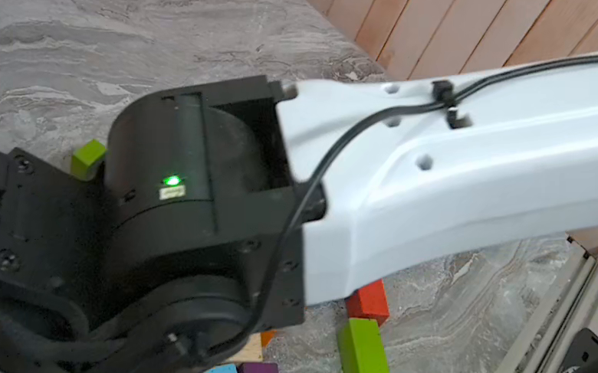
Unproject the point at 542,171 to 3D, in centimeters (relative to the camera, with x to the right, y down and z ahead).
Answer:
(7.9, -0.4, 16.5)

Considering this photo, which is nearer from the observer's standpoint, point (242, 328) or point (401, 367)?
point (242, 328)

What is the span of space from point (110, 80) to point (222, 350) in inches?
18.96

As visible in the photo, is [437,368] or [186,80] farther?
[186,80]

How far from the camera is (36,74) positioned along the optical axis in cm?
53.9

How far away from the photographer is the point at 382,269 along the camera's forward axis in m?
0.164

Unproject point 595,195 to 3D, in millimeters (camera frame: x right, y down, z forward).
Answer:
(104, 3, 178)

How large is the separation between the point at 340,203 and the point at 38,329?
0.095 metres

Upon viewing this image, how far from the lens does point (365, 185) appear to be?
15.3 centimetres

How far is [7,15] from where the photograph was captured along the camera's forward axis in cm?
57.8

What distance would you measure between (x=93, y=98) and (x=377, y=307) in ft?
1.161

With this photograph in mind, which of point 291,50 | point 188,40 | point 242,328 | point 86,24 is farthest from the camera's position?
point 291,50

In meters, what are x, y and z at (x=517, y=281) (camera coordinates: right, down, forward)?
(0.259, 0.107, 0.603)

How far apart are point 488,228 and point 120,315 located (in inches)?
4.84

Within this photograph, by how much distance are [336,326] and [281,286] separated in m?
0.341

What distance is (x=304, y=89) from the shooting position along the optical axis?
185 millimetres

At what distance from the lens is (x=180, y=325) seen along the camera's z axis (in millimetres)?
142

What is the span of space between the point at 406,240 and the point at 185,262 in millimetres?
68

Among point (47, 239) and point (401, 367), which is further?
point (401, 367)

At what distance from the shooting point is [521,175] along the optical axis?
0.163 metres

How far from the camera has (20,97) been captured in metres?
0.513

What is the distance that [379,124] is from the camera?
0.559 ft

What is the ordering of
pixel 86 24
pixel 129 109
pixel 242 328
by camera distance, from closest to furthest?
1. pixel 242 328
2. pixel 129 109
3. pixel 86 24
